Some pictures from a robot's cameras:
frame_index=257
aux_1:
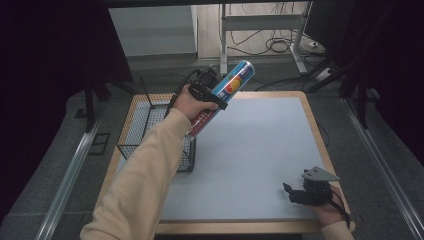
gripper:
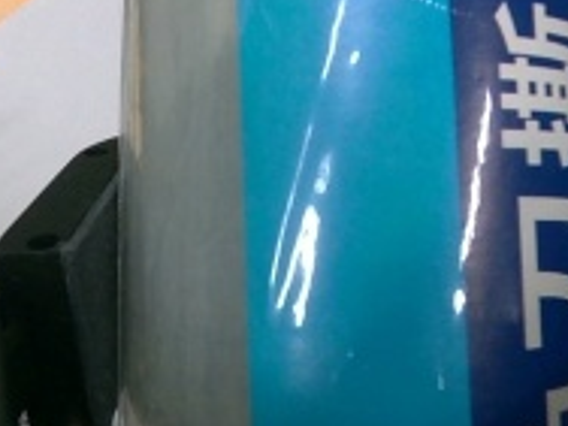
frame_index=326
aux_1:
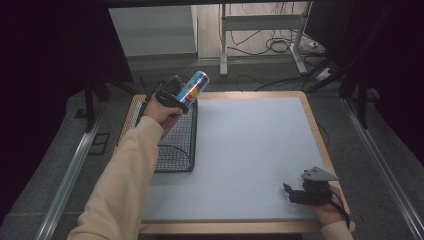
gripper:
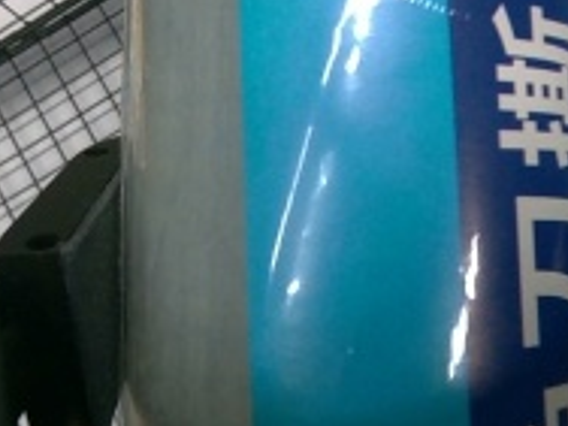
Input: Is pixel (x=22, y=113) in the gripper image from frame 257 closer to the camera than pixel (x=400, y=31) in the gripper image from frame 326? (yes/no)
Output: No.
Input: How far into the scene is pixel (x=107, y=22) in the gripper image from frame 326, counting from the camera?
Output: 24.5 cm.
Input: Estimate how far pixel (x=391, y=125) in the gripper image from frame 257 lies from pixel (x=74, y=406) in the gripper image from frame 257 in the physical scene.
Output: 5.3 cm.
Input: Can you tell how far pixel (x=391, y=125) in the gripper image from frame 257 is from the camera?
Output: 6.5 cm.
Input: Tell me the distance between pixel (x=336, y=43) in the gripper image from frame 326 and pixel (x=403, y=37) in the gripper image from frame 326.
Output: 0.7 cm.
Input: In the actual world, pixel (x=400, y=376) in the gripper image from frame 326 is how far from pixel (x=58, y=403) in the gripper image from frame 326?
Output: 4.5 cm.
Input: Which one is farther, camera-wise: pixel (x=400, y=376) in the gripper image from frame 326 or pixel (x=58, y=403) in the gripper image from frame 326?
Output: Pixel (x=58, y=403) in the gripper image from frame 326.
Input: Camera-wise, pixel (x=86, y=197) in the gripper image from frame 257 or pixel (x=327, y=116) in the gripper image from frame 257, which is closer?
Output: Pixel (x=327, y=116) in the gripper image from frame 257.
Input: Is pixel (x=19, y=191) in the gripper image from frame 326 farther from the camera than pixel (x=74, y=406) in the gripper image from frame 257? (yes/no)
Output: Yes.
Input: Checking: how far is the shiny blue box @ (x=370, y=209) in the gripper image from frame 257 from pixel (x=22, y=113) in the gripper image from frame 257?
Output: 28.6 cm.
